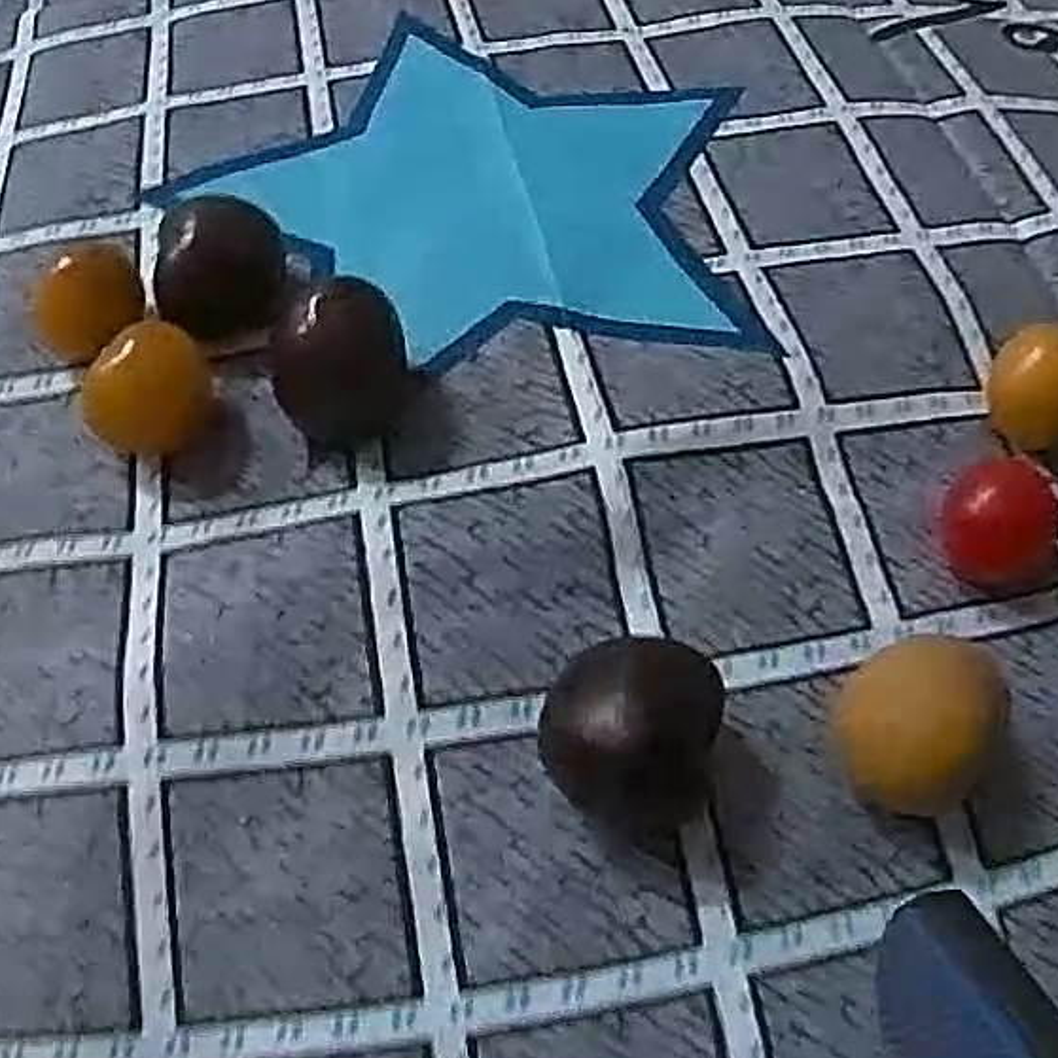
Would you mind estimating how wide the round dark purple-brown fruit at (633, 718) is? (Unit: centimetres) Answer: 2.4
